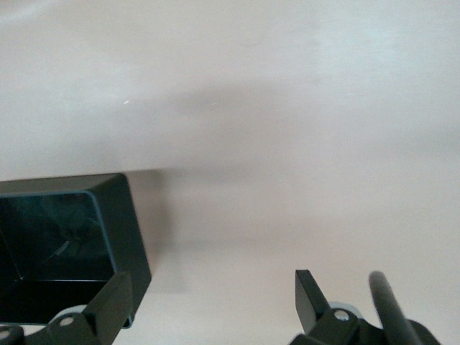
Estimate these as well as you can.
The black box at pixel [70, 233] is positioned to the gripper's left.
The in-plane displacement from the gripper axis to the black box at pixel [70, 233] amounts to 0.277m to the left and 0.087m down.
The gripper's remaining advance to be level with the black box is 0.329m.
